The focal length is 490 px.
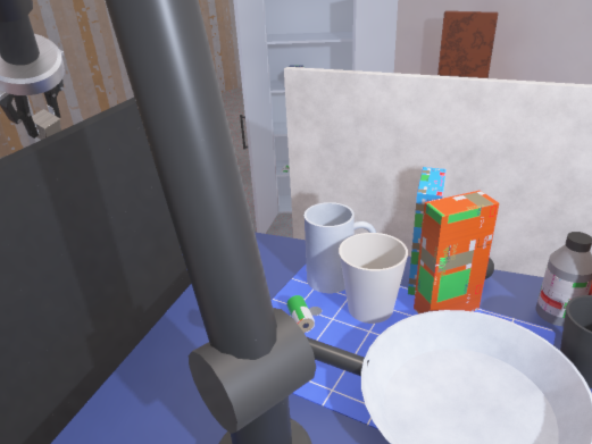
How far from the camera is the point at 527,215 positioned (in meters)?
1.001

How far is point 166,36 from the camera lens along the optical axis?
0.304 m

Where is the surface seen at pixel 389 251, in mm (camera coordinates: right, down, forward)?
(130, 41, 681)

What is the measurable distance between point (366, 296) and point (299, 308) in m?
0.093

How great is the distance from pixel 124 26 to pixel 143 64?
0.023m

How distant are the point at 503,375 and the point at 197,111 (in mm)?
473

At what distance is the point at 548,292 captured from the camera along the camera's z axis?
25.23 inches

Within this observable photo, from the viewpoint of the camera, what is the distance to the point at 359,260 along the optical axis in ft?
2.283

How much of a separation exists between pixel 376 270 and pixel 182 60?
1.236 feet

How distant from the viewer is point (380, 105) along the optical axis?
999 mm

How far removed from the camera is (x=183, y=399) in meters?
0.578

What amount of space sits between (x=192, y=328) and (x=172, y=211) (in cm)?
36.9

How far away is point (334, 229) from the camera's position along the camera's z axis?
0.675 meters

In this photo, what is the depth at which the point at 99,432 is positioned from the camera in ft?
1.791

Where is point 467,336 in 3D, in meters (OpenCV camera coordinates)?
(0.217, 0.145, 0.611)

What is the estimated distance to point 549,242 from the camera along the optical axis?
3.322ft

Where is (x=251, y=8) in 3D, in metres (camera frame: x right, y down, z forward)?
(-0.173, -0.844, 1.993)
